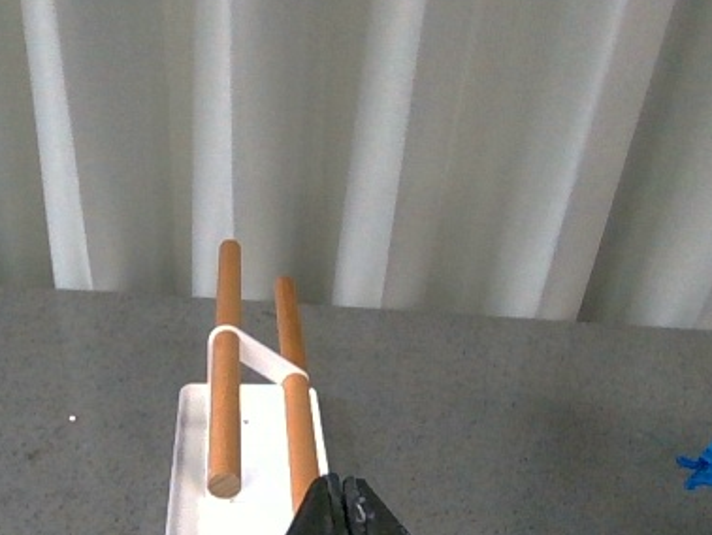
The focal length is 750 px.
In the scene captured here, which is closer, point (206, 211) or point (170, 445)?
point (170, 445)

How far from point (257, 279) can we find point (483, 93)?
0.27 m

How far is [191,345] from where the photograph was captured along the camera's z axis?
0.66 m

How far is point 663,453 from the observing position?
0.60 meters

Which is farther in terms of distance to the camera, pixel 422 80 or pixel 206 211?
pixel 206 211

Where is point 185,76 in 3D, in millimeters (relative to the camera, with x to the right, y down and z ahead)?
(-150, -166, 664)

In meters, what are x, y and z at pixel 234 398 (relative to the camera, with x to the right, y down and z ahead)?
(-0.060, 0.065, 0.364)

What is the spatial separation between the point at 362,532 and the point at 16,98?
692mm

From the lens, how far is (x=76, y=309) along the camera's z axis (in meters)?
0.70

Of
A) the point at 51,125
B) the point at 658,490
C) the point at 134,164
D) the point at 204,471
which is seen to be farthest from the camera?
the point at 134,164

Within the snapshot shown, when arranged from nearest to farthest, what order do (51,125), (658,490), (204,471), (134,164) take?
(204,471) < (658,490) < (51,125) < (134,164)

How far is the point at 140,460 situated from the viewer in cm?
51.0

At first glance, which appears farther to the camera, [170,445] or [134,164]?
[134,164]

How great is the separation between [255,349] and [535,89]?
395mm

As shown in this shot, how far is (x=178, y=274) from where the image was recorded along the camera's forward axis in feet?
2.53

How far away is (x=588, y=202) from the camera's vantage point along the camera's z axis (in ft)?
2.37

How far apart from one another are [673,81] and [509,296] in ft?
0.77

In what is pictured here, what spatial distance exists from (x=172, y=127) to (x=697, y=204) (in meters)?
0.49

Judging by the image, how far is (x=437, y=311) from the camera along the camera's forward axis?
79.5 cm

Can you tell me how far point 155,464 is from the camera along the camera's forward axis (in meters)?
0.51

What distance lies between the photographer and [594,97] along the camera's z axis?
26.13 inches

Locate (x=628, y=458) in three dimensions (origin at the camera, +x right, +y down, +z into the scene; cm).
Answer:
(20.5, 14.6, 58.5)

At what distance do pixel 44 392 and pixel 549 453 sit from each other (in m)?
0.40
